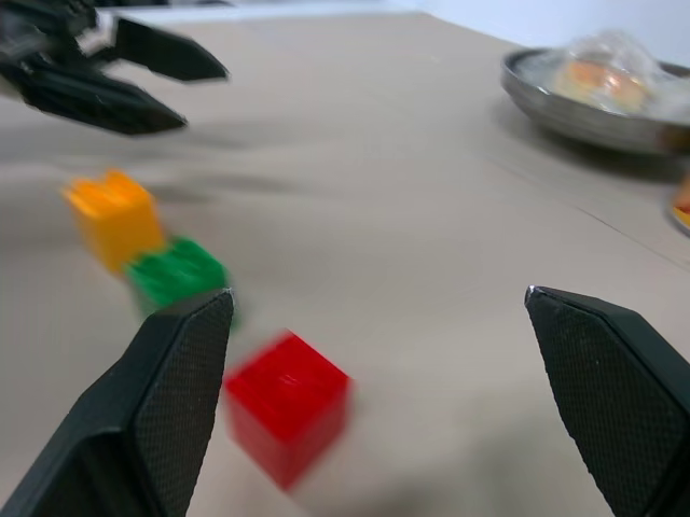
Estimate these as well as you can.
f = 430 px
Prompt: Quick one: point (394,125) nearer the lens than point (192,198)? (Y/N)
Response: N

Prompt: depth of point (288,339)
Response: 0.149 meters

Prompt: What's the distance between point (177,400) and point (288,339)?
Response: 0.082 meters

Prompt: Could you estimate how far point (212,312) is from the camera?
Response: 0.087 meters

